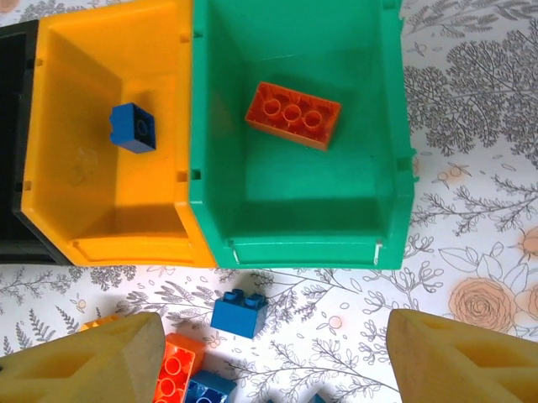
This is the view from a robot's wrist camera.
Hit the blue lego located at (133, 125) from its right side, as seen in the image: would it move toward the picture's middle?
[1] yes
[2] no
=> [2]
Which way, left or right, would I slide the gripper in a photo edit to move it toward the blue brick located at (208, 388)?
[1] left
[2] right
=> [1]
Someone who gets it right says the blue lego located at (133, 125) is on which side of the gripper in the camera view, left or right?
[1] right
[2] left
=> [2]
